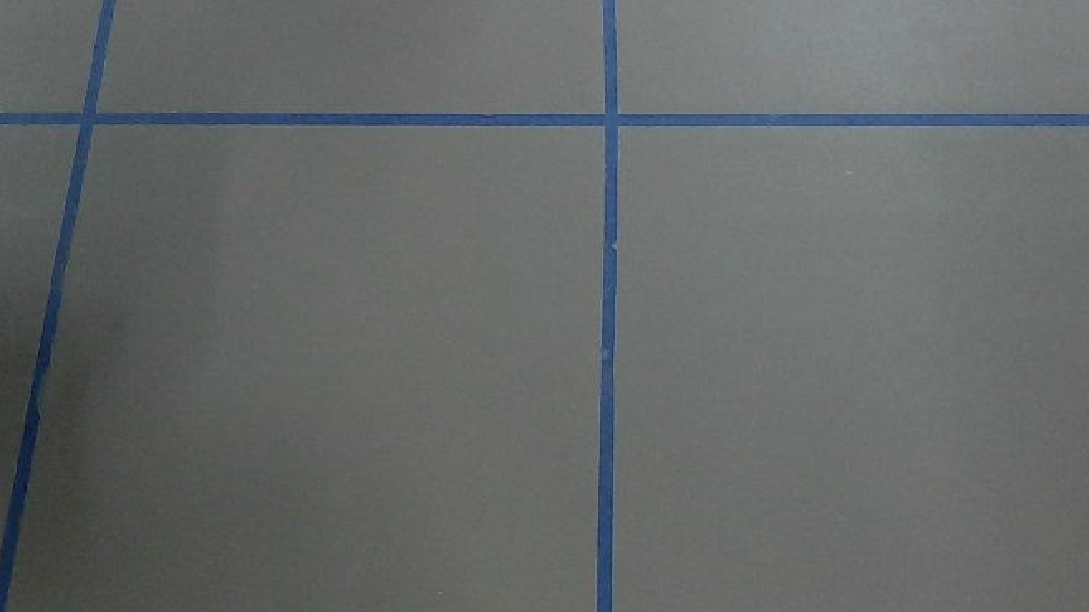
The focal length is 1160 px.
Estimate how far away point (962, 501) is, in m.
0.799
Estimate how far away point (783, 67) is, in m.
0.921
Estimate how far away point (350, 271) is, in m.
0.856
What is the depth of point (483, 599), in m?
0.770
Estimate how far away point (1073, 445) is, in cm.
81.8
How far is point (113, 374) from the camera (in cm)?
82.5
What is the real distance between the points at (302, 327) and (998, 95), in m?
0.560
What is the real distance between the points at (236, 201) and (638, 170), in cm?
30.5
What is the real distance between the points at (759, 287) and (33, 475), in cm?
52.4
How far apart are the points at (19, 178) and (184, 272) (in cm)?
15.5
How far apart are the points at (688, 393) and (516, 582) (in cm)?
17.6
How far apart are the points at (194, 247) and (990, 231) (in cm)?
59.3
